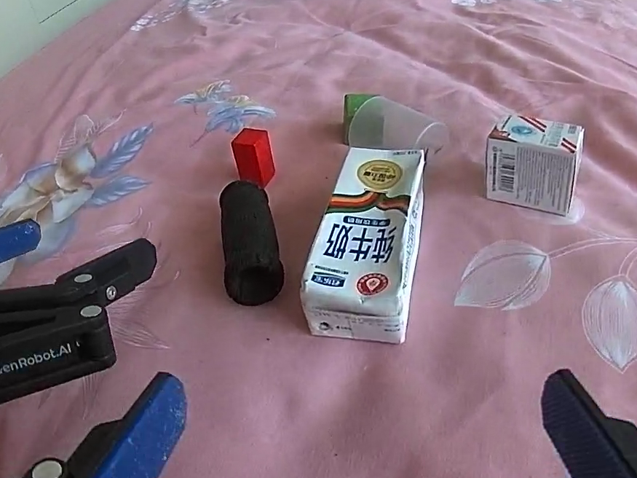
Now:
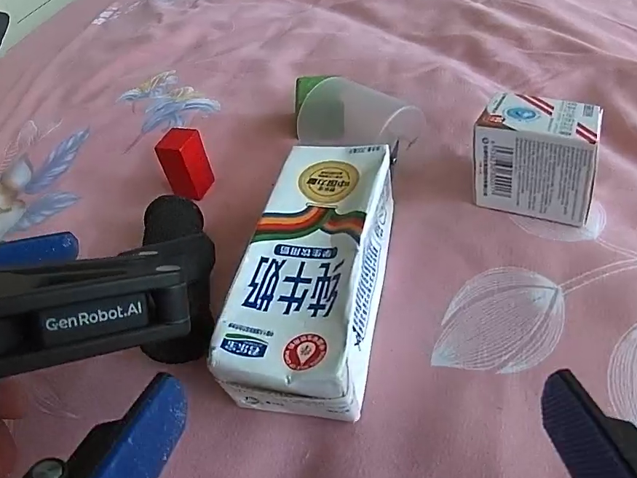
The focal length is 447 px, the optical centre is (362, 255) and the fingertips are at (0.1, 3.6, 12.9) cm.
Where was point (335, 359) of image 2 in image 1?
[394, 288]
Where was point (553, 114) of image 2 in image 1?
[545, 131]
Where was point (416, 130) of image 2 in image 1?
[441, 140]
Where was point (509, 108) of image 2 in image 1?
[513, 126]
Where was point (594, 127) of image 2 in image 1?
[575, 141]
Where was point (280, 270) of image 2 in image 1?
[349, 233]
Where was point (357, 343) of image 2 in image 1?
[403, 286]
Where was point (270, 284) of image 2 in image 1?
[342, 242]
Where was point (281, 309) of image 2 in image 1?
[352, 257]
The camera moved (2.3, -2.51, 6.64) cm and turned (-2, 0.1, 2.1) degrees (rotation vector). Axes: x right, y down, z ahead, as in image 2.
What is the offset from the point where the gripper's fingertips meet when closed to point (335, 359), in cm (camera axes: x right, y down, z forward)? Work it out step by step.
In image 1: (394, 288)
Lens distortion: small
With the camera's turn undone = (394, 288) rotated by (2, -0.1, -2.1) degrees = (394, 271)
Shift in y = 271 - 359 = -88 px
Pixels from centre = 271 - 255 = 16 px
Depth = (focal length × move down - pixels from centre × move ahead) / shift = (447 × (-2.51) - 16 × 6.64) / (-88) = (-1121.97 - 106.24) / (-88) = -1228.21 / (-88) = 14.0 cm
Right of the camera = (x - centre x) × depth / focal length = (335 - 362) × 14.0 / 447 = -0.8 cm
Down from the camera = (y - centre y) × depth / focal length = (359 - 255) × 14.0 / 447 = 3.3 cm
From the fingertips = (right, down, depth) - fingertips = (-0.8, 3.3, 14.0) - (0.1, 3.6, 12.9) = (-0.9, -0.3, 1.1) cm
Would the fingertips close on that exact spot? maybe
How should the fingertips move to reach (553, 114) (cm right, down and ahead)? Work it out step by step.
In image 1: (545, 131)
Lens distortion: too large to triangulate
Depth by eye ≈ 18.4 cm
Right of the camera ≈ 8.8 cm
Down from the camera ≈ -6.4 cm
From the fingertips = (right, down, depth) - fingertips = (8.8, -6.4, 18.4) - (0.1, 3.6, 12.9) = (8.7, -10.0, 5.5) cm
Would the fingertips close on that exact spot? no
